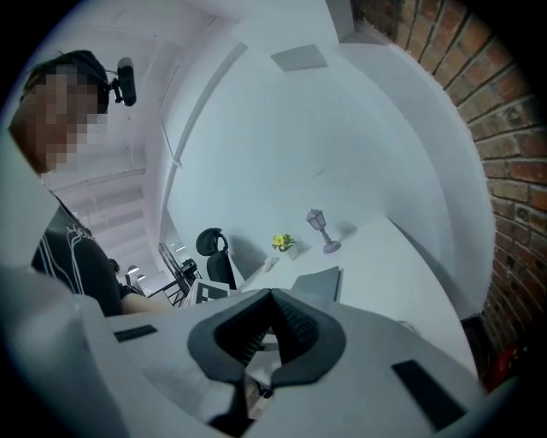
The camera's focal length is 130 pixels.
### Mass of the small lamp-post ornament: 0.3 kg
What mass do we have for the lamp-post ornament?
The lamp-post ornament's mass is 0.3 kg.

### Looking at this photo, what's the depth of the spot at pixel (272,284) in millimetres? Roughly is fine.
approx. 514 mm

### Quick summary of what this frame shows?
A fisheye view past a black gripper at a white desk with a small lantern-style lamp, yellow flowers and a flat grey item, with a person on the left.

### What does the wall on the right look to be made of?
Brick

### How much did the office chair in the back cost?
Can't tell from the photo.

